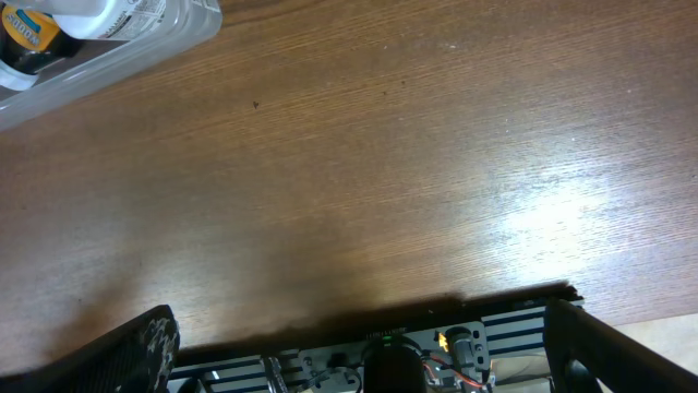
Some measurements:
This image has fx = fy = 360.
Operator: From the wrist camera view, is the container at (x=192, y=18) on the gripper's left side? Return a boolean.
Robot: true
Operator: Compute the distance along the gripper's forward axis from the finger tips to the container at (x=192, y=18).
Robot: approx. 19.3 cm
Operator: If I want the jaws centered on the container at (x=192, y=18) vertically in the wrist view, how far up or down do I go?
Robot: up by 8.2 cm
